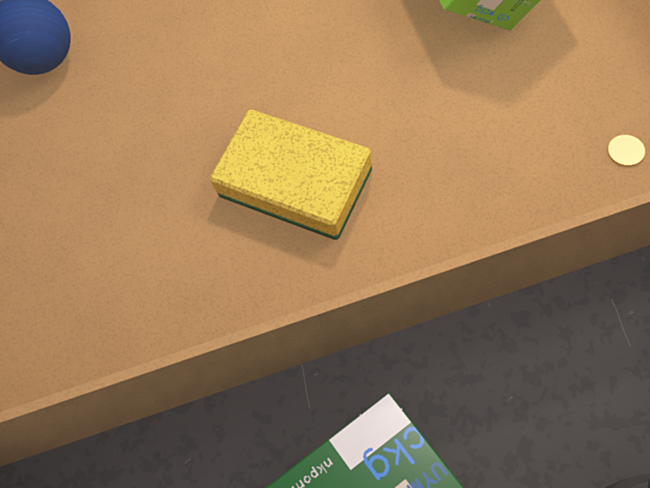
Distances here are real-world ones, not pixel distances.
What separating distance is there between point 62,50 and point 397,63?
24.2cm

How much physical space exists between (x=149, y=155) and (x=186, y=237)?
0.236ft

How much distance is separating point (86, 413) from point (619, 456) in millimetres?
289

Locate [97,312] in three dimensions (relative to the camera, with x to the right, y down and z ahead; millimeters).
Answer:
(-145, 44, 442)

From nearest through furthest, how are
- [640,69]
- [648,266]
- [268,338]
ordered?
[268,338] → [648,266] → [640,69]

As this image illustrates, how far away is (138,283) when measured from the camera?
1.467ft

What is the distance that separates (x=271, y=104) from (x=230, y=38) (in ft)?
0.230

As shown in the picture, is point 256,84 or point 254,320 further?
point 256,84

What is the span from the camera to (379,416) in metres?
0.373

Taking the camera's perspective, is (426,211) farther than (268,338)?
Yes

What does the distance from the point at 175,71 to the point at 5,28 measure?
117 mm

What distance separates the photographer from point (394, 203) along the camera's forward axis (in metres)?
0.449

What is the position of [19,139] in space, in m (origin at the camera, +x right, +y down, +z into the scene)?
(-0.222, -0.076, 0.505)

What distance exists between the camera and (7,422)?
0.349 meters

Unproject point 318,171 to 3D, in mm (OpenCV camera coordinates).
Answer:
(-4, -46, 436)

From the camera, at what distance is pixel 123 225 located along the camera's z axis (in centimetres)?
46.6

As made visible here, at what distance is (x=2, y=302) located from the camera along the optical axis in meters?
0.453

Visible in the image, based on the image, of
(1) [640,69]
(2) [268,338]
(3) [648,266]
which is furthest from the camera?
(1) [640,69]

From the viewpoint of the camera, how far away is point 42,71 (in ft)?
1.661

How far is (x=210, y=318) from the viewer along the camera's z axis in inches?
17.00

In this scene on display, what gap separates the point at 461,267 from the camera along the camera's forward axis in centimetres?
35.2

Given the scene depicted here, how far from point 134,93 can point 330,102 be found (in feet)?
0.478
